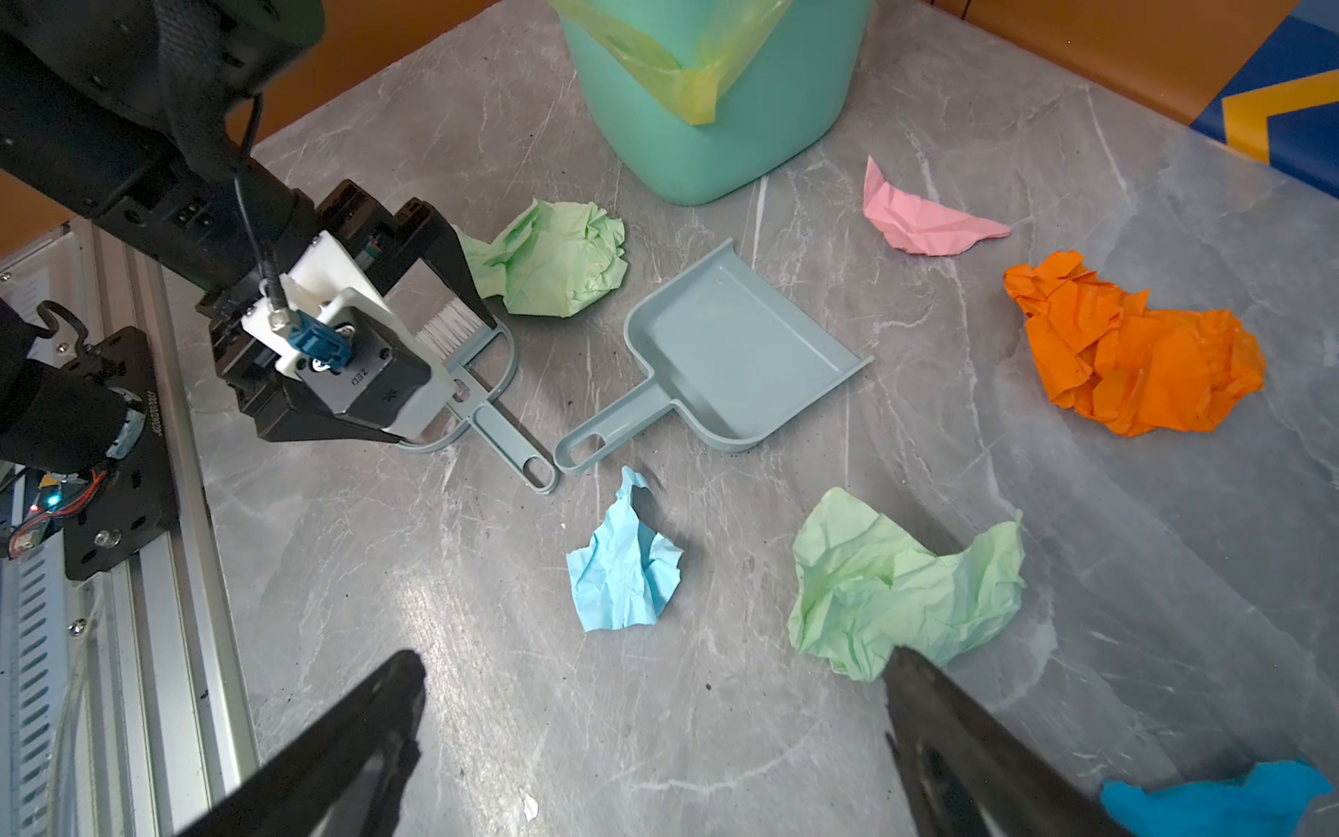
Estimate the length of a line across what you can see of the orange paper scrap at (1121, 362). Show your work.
True size ≈ 7.9 cm
Edge pixels: (1099, 421), (1149, 292)
Apparent size = √((1149 - 1099)² + (421 - 292)²) = 138 px
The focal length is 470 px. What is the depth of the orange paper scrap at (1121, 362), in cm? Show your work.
Depth = focal length · true size / apparent size = 470 · 7.9 / 138 = 26.9 cm
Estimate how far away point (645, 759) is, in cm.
23.3
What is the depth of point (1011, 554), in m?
0.206
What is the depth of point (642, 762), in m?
0.232
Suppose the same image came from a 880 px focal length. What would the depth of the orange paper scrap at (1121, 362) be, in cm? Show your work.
Depth = focal length · true size / apparent size = 880 · 7.9 / 138 = 50.4 cm
